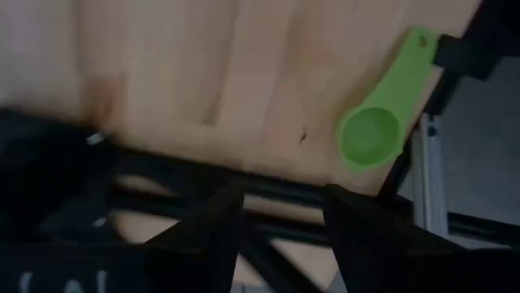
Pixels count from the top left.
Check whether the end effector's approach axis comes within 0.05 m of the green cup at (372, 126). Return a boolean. False
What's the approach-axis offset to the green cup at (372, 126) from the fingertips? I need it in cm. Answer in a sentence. Along the gripper's pointing direction, the green cup at (372, 126) lies ahead of the fingertips by 15.8 cm.
